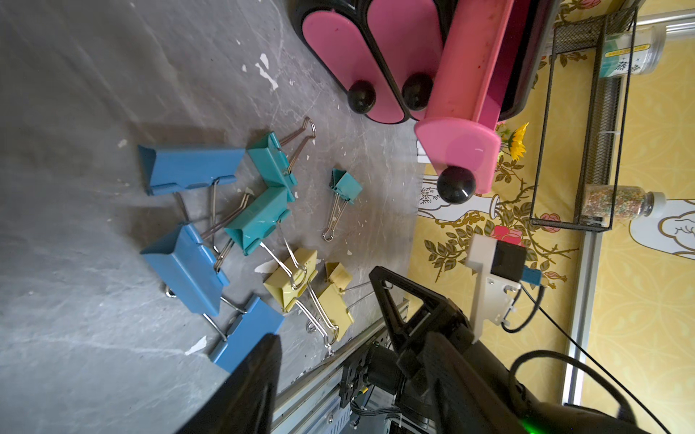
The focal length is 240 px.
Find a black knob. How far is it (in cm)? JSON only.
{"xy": [457, 179], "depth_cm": 19.4}
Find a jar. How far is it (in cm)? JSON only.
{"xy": [635, 202], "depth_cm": 46.0}
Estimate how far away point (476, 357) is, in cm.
20.3
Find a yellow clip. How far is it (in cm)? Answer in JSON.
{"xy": [278, 285], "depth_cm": 21.1}
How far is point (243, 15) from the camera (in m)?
0.166
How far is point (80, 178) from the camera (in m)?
0.109
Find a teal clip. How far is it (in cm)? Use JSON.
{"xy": [252, 226], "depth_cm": 16.7}
